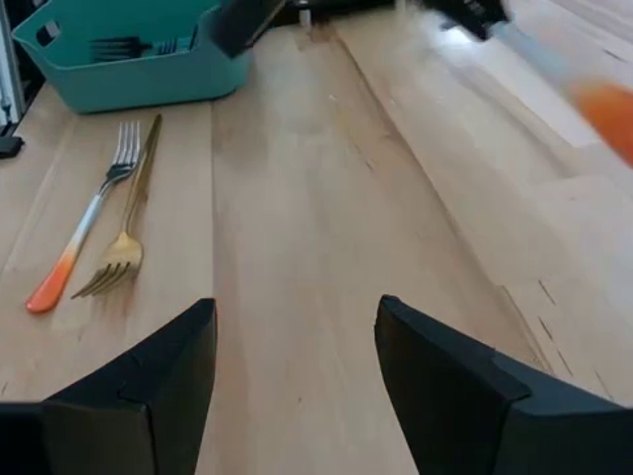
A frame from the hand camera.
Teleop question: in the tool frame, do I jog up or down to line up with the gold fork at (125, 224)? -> Down
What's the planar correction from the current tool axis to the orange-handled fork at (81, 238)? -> Left by 129 mm, down by 42 mm
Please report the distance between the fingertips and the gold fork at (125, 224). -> 201 mm
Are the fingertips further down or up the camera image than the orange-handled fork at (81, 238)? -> Down
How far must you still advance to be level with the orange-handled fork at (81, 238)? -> 168 mm
